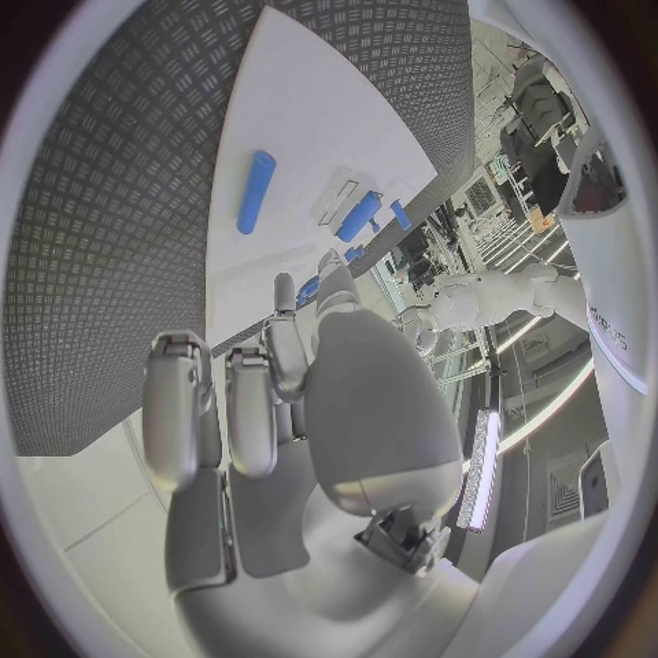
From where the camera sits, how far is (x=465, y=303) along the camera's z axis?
0.33 metres

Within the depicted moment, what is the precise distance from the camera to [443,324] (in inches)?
13.88

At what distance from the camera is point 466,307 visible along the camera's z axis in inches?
12.95

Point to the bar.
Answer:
(257,191)
